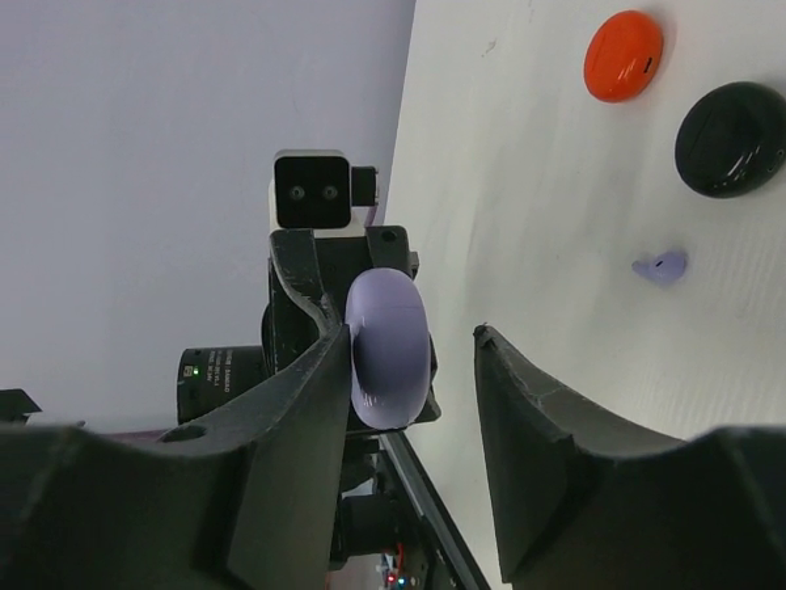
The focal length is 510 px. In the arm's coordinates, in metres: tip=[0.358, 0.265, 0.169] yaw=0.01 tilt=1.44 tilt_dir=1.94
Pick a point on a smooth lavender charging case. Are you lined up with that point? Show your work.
Smooth lavender charging case: at (385, 311)
Where the gripper would land if lowered vertically: (777, 360)
Gap right in the image ≈ 0.006 m, ignoring height (the point only appears left of the landing spot because of the viewpoint)
Gap up in the image ≈ 0.005 m
Image right, in the arm's axes = (cos(yaw), sin(yaw)) = (cos(0.01), sin(0.01)) = (1.000, 0.010)
Image up, in the arm's axes = (-sin(yaw), cos(yaw)) = (-0.010, 1.000)
Move = gap right × image right + gap up × image up = 0.006 × (1.000, 0.010) + 0.005 × (-0.010, 1.000) = (0.006, 0.005) m
Goal = tip + move = (0.358, 0.265) + (0.006, 0.005) = (0.364, 0.270) m
Length of the move = √(0.006² + 0.005²) = 0.008 m
Lined up (within 0.02 m)? 0.008 < 0.02, so yes
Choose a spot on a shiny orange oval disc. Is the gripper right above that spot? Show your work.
Shiny orange oval disc: at (626, 46)
Where the gripper would land if lowered vertically: (777, 360)
Gap right in the image ≈ -0.030 m
Gap up in the image ≈ 0.171 m
Image right, in the arm's axes = (cos(yaw), sin(yaw)) = (cos(0.01), sin(0.01)) = (1.000, 0.010)
Image up, in the arm's axes = (-sin(yaw), cos(yaw)) = (-0.010, 1.000)
Move = gap right × image right + gap up × image up = -0.030 × (1.000, 0.010) + 0.171 × (-0.010, 1.000) = (-0.032, 0.171) m
Goal = tip + move = (0.358, 0.265) + (-0.032, 0.171) = (0.326, 0.436) m
Length of the move = √((-0.032)² + 0.171²) = 0.174 m
Lined up (within 0.02 m)? 0.174 ≥ 0.02, so no
